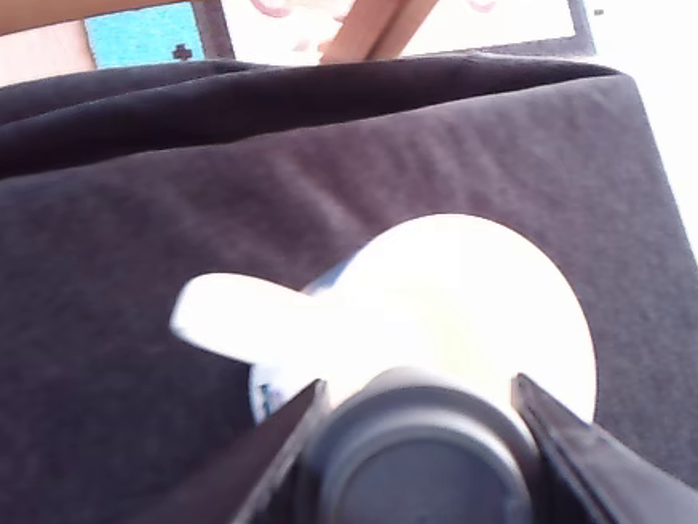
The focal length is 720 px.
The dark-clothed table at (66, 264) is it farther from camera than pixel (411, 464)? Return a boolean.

True

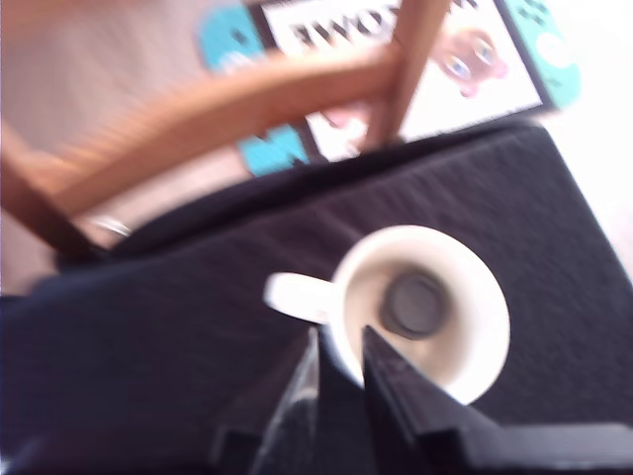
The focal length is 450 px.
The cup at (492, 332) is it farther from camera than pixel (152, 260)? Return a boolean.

False

